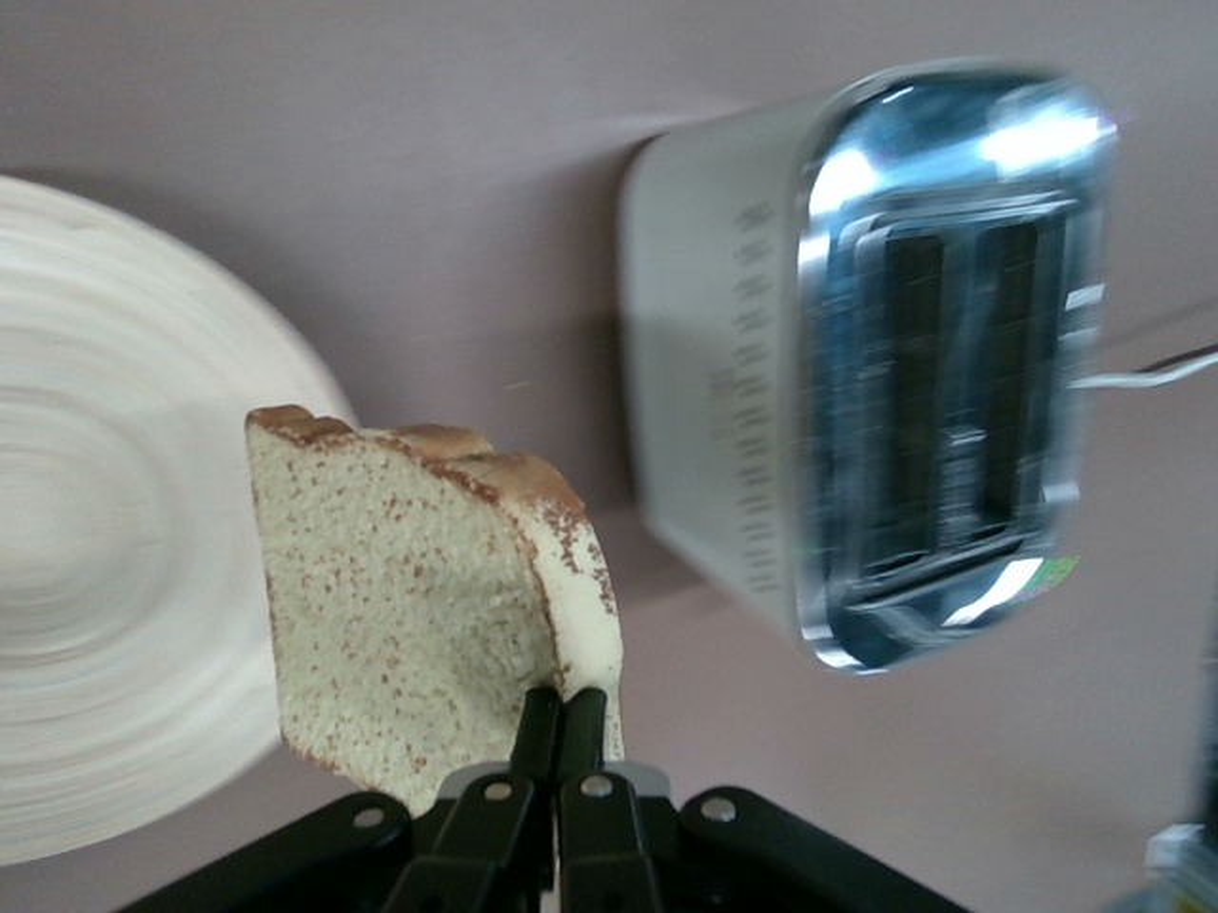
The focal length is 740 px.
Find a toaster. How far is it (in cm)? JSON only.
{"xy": [861, 267], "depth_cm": 26.5}
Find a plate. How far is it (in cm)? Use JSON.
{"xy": [137, 352], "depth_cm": 31.6}
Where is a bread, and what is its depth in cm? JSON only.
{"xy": [438, 579], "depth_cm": 16.8}
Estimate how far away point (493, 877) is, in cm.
9.0
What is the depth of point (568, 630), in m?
0.150
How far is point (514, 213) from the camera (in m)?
0.387
